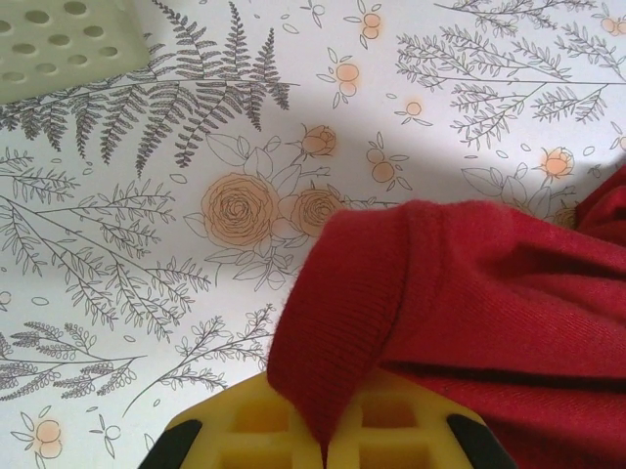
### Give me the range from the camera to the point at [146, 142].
7.9 in

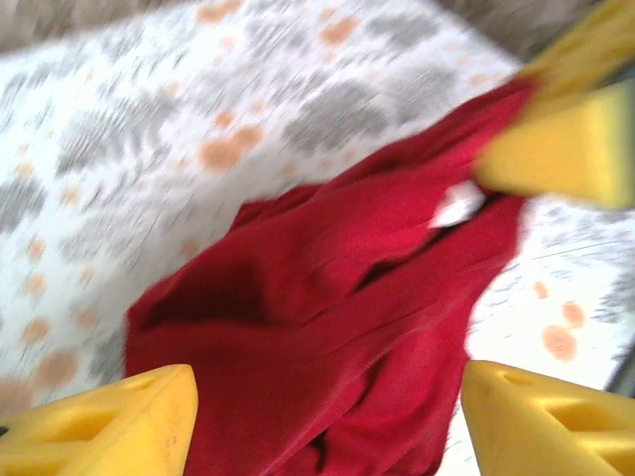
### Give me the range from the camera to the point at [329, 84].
20.3 in

